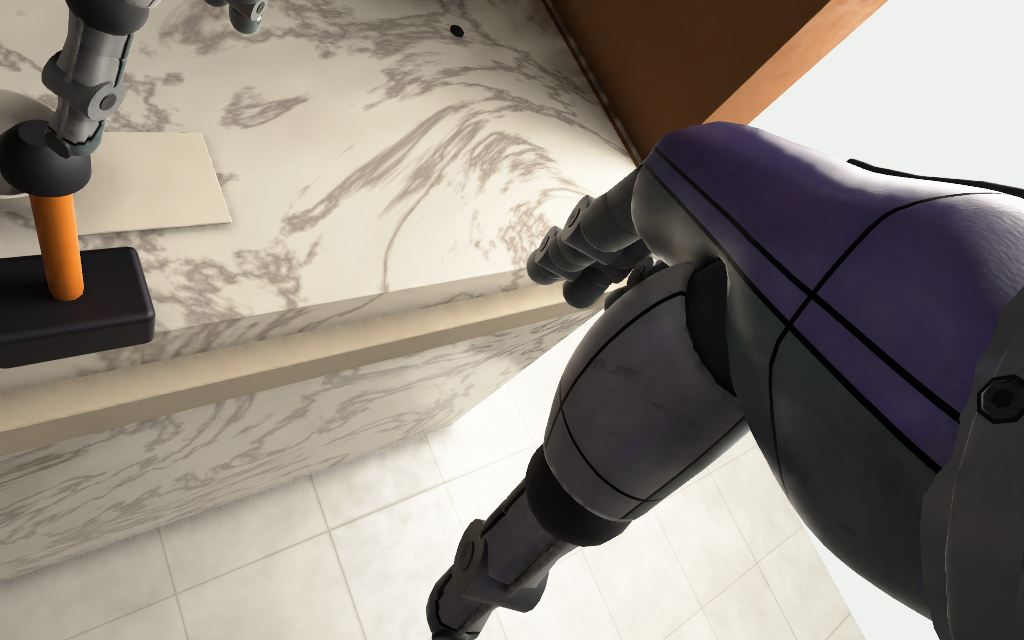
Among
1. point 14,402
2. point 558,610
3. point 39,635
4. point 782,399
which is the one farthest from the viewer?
point 558,610

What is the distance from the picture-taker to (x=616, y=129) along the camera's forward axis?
3.016 ft

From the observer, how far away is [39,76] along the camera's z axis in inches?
19.99

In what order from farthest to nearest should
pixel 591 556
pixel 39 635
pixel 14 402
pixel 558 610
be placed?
1. pixel 591 556
2. pixel 558 610
3. pixel 39 635
4. pixel 14 402

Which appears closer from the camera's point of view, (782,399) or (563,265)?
(782,399)

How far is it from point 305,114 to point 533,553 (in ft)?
2.021

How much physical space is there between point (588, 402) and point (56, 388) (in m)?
0.521

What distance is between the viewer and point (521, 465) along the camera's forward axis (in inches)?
63.77

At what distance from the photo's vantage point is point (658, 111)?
0.877 meters

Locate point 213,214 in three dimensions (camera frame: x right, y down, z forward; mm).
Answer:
(-262, -92, 522)

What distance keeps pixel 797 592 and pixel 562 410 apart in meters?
2.192

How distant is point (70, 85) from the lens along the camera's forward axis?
0.195 metres

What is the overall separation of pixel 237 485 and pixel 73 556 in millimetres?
302

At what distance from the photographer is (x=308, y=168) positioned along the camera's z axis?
602mm

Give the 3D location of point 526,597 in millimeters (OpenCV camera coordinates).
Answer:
(3, 61, 131)

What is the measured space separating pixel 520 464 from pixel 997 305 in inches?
63.55

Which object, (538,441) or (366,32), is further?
(538,441)

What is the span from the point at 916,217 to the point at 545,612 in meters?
1.581

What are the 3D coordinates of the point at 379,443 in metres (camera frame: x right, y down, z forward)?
(-0.301, 0.281, 1.355)

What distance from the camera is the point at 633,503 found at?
102mm

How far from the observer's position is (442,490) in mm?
1477

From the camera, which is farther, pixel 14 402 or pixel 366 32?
pixel 366 32

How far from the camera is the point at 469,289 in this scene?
675 mm
